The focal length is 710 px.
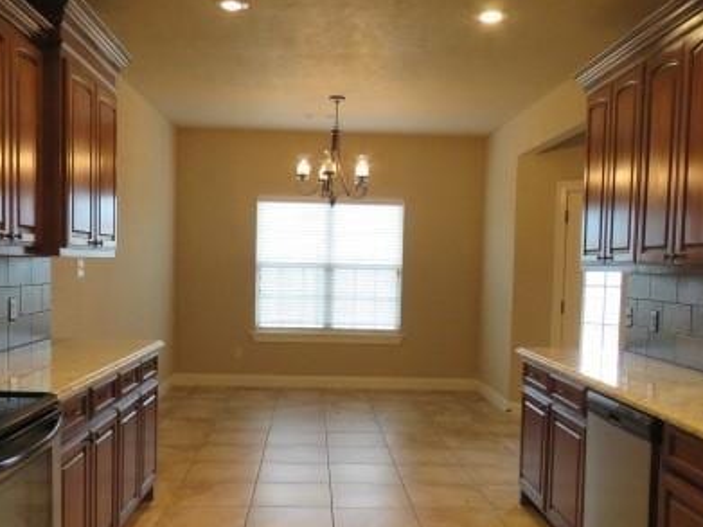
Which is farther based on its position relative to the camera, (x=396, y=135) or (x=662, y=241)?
(x=396, y=135)

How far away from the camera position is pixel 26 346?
3.64 m

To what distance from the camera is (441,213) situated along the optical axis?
7.76 m

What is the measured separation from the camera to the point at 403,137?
303 inches

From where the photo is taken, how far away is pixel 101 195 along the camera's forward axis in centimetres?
389

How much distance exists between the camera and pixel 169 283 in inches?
290

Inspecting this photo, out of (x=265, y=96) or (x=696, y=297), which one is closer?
(x=696, y=297)

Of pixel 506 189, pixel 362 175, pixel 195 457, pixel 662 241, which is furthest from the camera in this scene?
pixel 506 189

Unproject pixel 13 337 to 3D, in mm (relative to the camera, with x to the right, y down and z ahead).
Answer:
(-1690, 370, 3529)

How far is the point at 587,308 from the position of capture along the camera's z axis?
6428 millimetres

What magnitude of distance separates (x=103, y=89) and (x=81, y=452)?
2.07 m

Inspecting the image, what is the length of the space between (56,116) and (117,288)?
236 centimetres

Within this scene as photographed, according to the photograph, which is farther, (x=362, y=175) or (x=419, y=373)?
(x=419, y=373)

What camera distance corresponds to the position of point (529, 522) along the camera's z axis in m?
3.79

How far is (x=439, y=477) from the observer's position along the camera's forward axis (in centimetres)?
459

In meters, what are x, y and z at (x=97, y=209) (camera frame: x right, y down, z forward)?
(-1.35, -0.28, 3.81)

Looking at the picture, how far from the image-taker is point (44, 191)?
3283 millimetres

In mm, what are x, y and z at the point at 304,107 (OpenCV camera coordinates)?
(-418, -1387, 6457)

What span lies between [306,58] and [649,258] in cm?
273

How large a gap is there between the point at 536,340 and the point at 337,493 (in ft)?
10.2

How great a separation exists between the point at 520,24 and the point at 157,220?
156 inches

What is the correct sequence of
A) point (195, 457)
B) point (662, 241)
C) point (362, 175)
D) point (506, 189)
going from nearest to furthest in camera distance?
point (662, 241) < point (195, 457) < point (362, 175) < point (506, 189)

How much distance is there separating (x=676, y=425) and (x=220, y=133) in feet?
20.3
